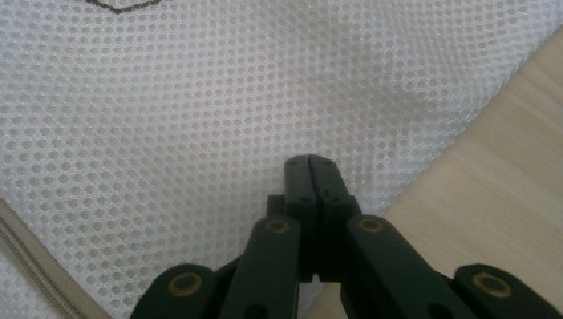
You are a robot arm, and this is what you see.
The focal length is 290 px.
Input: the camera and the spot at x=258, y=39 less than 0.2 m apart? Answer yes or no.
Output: Yes.
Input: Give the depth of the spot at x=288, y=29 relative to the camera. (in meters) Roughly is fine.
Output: About 0.12 m.
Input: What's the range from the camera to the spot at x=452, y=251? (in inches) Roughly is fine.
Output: About 5 in.
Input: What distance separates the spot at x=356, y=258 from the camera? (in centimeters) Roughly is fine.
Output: About 6 cm.
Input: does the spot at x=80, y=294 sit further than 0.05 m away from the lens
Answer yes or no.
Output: Yes.
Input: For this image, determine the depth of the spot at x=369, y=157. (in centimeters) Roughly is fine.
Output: About 11 cm.
